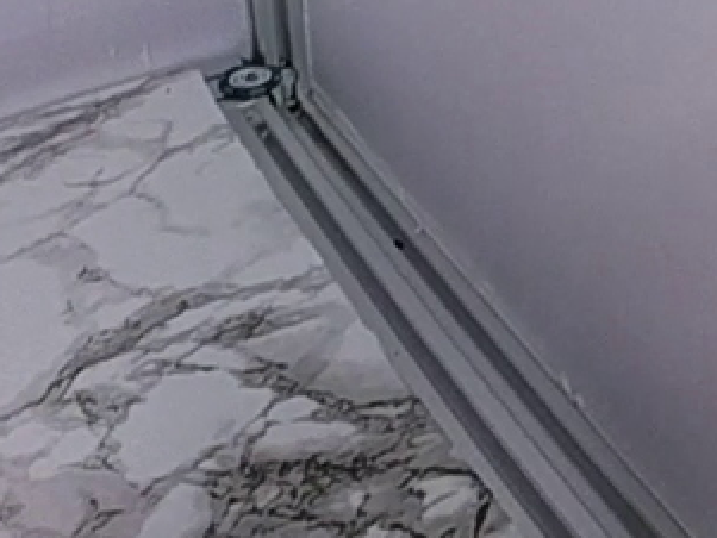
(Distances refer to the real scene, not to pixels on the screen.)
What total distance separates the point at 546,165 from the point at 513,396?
0.280 feet

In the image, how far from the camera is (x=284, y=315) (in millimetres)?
314

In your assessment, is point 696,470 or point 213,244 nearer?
point 696,470

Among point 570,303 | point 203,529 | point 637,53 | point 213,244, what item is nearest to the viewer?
point 637,53

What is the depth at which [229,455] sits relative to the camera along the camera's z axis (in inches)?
10.45

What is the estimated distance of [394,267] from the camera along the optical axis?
0.354m

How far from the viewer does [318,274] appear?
0.330 metres

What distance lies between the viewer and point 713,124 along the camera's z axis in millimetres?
203

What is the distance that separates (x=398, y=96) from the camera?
0.397 meters

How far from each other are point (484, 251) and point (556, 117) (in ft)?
0.317

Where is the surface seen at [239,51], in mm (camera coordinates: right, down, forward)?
(-80, -142, 524)

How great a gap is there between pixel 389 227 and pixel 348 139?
0.289 ft

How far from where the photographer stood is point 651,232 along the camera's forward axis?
0.802 ft

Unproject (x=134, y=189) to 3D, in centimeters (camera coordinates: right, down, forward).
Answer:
(-10.8, -3.7, 38.6)

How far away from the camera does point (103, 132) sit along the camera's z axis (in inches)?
16.93

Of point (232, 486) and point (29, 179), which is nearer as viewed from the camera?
point (232, 486)

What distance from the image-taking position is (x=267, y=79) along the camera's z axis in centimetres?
49.3

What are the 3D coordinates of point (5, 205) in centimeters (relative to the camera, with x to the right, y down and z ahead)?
(-17.6, -2.9, 38.3)

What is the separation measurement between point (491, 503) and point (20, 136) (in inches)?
13.07

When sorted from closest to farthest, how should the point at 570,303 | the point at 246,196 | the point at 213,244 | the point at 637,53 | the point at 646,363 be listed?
the point at 637,53
the point at 646,363
the point at 570,303
the point at 213,244
the point at 246,196

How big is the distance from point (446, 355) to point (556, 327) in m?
0.048

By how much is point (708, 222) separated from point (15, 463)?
0.784 ft

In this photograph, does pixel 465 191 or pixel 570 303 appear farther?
pixel 465 191
